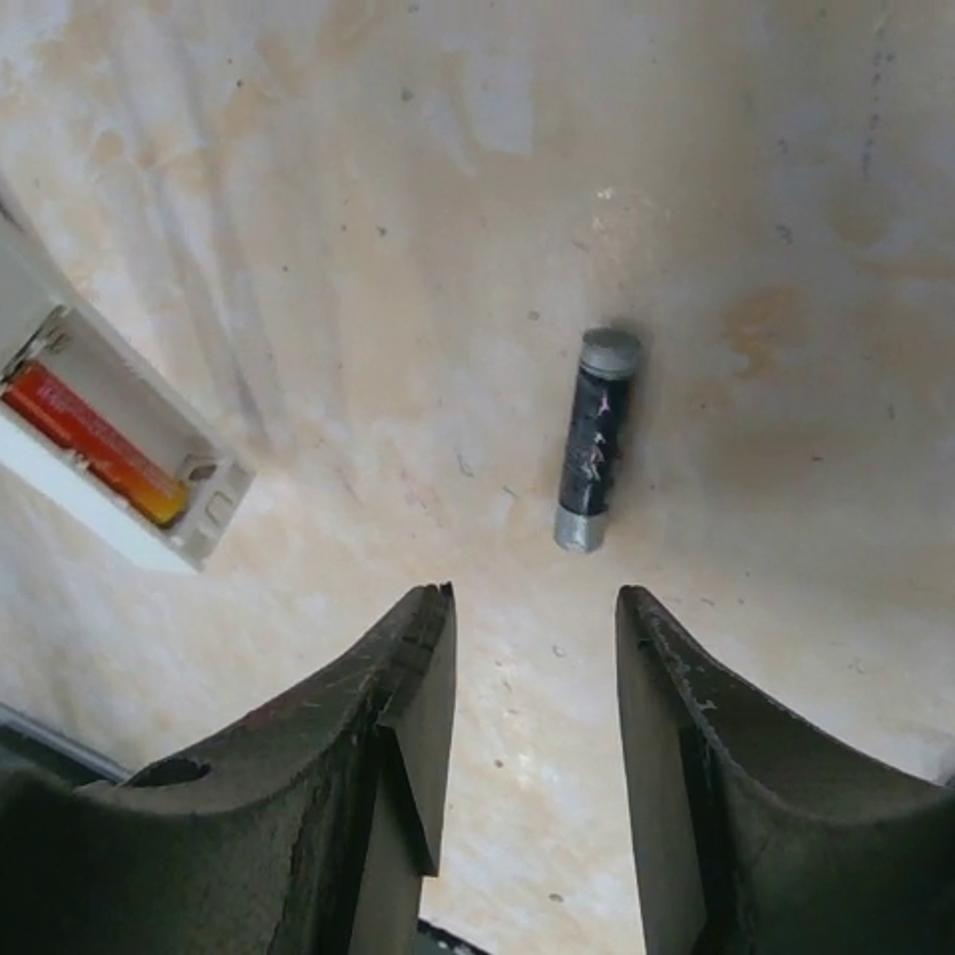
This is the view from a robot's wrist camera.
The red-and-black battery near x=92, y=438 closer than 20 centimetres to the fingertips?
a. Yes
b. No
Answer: a
